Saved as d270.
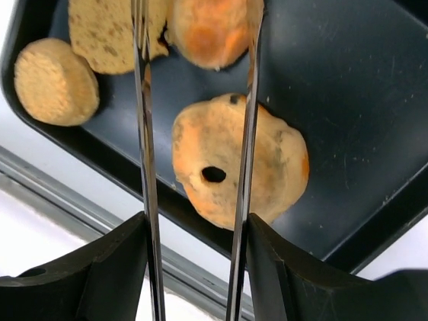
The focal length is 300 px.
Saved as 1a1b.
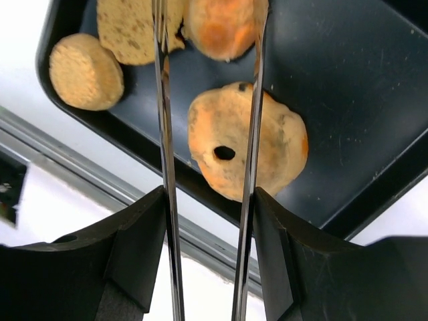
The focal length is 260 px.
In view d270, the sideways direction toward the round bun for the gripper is left.
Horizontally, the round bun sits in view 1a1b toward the left.
